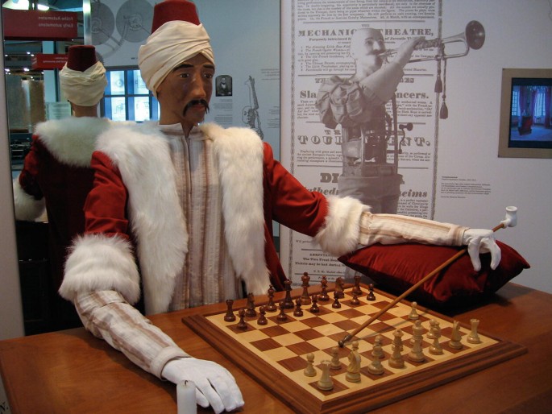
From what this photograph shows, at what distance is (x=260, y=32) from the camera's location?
3066 mm

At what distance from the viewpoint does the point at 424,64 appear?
2.99 meters

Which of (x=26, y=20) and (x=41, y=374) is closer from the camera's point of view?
(x=41, y=374)

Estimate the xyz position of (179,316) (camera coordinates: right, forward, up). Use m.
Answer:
(-0.30, 1.59, -0.34)

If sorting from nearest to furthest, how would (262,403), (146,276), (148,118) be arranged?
1. (262,403)
2. (146,276)
3. (148,118)

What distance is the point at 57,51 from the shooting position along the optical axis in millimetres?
2154

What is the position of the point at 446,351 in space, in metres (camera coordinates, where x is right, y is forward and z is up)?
(0.43, 1.31, -0.37)

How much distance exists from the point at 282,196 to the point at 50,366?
0.99 m

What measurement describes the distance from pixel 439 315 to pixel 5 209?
172 centimetres

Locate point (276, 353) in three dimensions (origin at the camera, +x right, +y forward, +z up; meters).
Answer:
(0.00, 1.27, -0.36)

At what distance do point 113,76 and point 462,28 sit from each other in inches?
76.2

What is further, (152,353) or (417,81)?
(417,81)

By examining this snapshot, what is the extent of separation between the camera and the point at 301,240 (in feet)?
10.7

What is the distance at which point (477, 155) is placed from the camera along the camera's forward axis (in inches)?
118

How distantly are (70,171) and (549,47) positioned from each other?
8.51 feet

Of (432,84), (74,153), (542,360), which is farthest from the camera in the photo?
(432,84)

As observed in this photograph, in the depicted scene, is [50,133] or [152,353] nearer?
[152,353]

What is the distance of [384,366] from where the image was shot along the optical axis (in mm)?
1214

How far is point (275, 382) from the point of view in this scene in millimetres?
1118

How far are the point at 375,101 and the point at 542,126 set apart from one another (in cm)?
95

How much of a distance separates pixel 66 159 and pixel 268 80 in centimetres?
146

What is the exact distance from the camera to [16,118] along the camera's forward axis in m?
2.06

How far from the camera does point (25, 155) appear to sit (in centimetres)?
208
